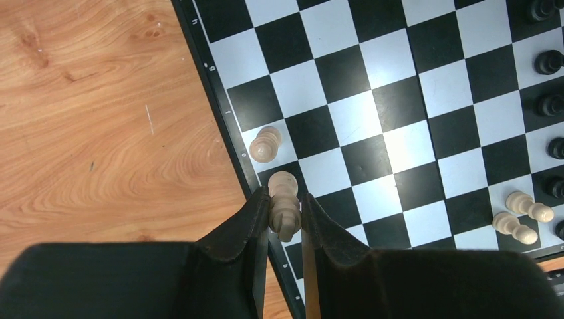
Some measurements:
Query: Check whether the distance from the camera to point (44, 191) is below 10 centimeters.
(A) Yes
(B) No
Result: B
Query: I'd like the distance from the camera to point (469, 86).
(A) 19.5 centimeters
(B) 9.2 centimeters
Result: A
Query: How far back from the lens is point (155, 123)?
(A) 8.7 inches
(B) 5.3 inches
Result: A
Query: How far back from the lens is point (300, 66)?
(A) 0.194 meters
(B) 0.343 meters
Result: A
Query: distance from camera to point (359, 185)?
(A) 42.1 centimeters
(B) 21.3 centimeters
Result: B
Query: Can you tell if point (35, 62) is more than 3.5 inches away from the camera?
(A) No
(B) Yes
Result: B
